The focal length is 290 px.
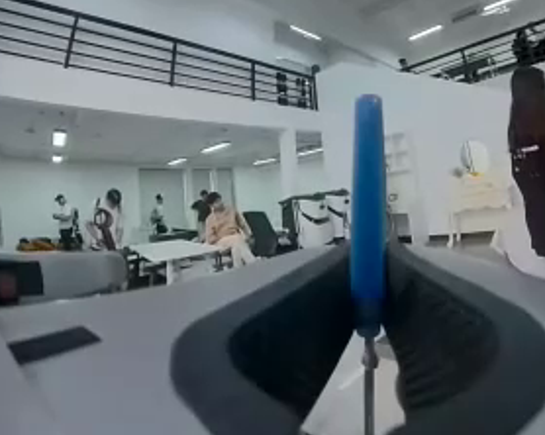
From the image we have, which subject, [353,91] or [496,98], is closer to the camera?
[496,98]

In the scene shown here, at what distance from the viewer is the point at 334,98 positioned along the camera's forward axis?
5.247 metres

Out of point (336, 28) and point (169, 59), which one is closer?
point (169, 59)

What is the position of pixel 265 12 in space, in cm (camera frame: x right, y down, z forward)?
(-38.8, -394.8, 502.7)

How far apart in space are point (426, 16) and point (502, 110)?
4757 millimetres

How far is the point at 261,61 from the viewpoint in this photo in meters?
4.883

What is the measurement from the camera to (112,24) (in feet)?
11.465

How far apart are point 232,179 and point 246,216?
18.668 feet

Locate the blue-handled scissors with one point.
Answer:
(369, 175)

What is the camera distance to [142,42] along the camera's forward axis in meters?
3.877

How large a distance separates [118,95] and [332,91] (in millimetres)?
3676

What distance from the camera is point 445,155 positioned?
374.1 centimetres

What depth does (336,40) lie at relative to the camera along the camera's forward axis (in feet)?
19.623

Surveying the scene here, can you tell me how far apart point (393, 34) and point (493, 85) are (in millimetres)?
4339

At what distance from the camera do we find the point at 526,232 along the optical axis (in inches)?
52.26

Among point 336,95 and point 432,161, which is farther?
point 336,95

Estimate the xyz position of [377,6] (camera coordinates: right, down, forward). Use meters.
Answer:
(2.328, -5.060, 5.571)

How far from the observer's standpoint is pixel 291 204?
4652mm
